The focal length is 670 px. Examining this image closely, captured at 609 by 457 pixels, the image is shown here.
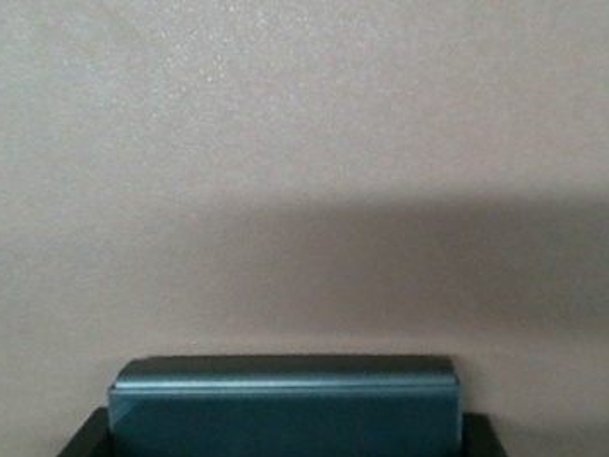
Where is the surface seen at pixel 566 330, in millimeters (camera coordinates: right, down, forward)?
(58, 22, 144)

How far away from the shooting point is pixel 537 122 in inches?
5.47

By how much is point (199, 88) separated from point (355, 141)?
3.6 cm

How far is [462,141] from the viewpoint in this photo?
0.141 meters

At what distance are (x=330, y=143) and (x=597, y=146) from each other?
0.058 m

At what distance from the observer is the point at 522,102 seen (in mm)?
139

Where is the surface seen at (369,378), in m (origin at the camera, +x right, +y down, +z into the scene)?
(0.013, 0.030, 0.136)

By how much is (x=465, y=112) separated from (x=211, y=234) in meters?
0.062

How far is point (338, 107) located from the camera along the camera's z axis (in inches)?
5.65

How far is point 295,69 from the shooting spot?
0.144 meters

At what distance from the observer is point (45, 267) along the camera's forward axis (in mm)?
156

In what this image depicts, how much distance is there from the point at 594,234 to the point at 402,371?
5.1 cm

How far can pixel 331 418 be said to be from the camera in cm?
13.6

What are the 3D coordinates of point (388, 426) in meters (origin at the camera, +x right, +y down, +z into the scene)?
(0.017, 0.040, 0.136)

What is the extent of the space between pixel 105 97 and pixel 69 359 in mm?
61

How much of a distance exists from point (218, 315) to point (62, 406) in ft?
0.144

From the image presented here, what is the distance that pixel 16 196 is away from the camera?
155mm

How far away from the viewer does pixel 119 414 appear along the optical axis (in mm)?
140
